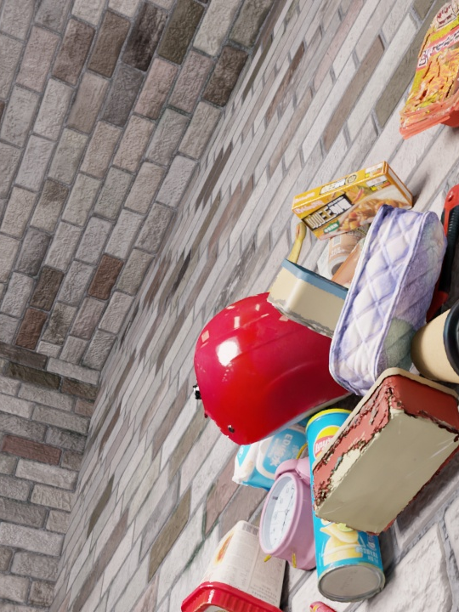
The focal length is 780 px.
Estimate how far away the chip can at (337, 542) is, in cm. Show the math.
Edges: (338, 408), (352, 602)
True span across the line of sight: about 21.5 cm
Span in the image = sqrt((352 - 338)^2 + (602 - 408)^2) = 195 px
Depth = focal length * true span / span in the image = 780 * 21.5 / 195 = 86.0 cm
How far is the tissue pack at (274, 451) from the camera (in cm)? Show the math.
Edges: (232, 477), (306, 447)
True span across the line of sight: about 10.9 cm
Span in the image = sqrt((306 - 232)^2 + (477 - 447)^2) = 80 px
Depth = focal length * true span / span in the image = 780 * 10.9 / 80 = 106.3 cm
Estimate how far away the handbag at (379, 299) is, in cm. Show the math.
Edges: (415, 210), (359, 395)
True span across the line of sight: about 20.3 cm
Span in the image = sqrt((415 - 359)^2 + (395 - 210)^2) = 193 px
Depth = focal length * true span / span in the image = 780 * 20.3 / 193 = 82.0 cm
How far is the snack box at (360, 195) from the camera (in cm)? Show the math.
Edges: (303, 222), (403, 183)
True span across the line of sight: about 14.7 cm
Span in the image = sqrt((403 - 303)^2 + (222 - 183)^2) = 107 px
Depth = focal length * true span / span in the image = 780 * 14.7 / 107 = 107.2 cm
